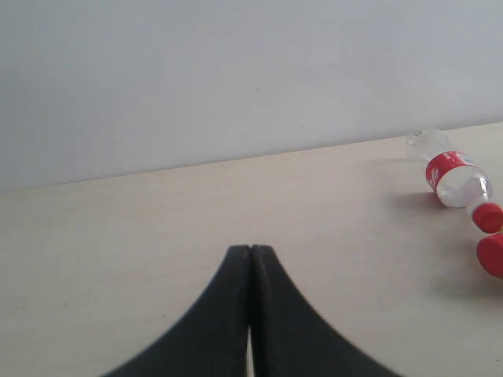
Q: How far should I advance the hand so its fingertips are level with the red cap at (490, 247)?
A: 22.7 cm
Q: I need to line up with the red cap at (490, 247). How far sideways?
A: Right: 23.0 cm
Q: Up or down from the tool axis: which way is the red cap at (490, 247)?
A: Down
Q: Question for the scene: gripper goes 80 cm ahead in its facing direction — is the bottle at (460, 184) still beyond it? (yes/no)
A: No
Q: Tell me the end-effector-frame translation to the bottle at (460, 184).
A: Right: 25.5 cm; down: 11.1 cm; forward: 34.1 cm
